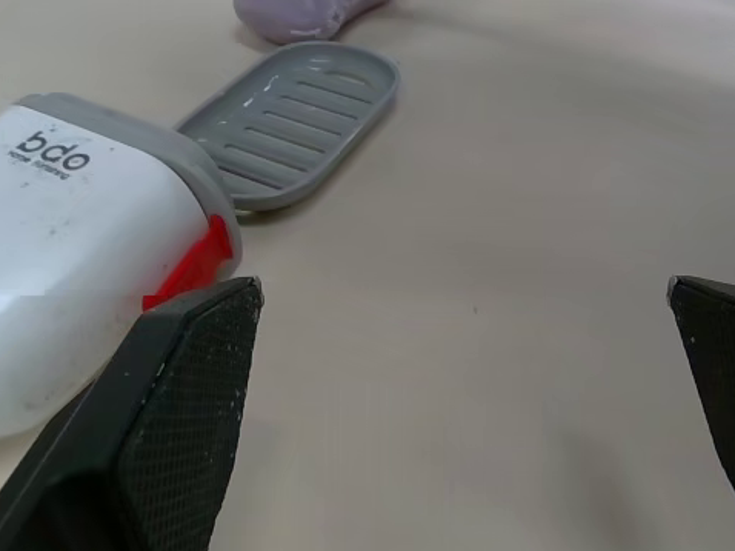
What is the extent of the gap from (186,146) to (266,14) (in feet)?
0.38

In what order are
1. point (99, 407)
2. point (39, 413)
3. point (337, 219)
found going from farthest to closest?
point (337, 219) → point (39, 413) → point (99, 407)

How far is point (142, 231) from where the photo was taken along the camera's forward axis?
0.14m

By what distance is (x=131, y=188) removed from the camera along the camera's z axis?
0.14 m

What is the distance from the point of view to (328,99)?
0.22 m

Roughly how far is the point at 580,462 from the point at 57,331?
10.9 cm

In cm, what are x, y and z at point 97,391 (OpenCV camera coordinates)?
(-2.9, 1.2, 6.7)

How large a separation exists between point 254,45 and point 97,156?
0.12 m

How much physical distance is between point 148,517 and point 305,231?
125 millimetres

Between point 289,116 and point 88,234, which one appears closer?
point 88,234

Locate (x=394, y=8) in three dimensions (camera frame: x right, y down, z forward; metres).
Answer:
(0.013, -0.131, 0.292)

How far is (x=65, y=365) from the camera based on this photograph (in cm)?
12.9

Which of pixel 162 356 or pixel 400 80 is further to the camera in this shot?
pixel 400 80

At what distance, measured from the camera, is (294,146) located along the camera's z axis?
203 millimetres

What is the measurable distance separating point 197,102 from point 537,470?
6.71 inches

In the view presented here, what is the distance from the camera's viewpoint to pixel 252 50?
0.804ft

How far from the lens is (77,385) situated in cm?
13.3

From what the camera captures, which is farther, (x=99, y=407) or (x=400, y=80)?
(x=400, y=80)

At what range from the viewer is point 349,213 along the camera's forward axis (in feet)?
0.62

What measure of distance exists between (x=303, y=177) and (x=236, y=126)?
0.04 meters

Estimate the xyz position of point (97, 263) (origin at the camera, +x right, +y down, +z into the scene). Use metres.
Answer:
(-0.057, -0.002, 0.131)

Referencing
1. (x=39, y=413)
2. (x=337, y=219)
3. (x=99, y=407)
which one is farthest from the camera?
(x=337, y=219)

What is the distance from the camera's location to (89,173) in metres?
0.14
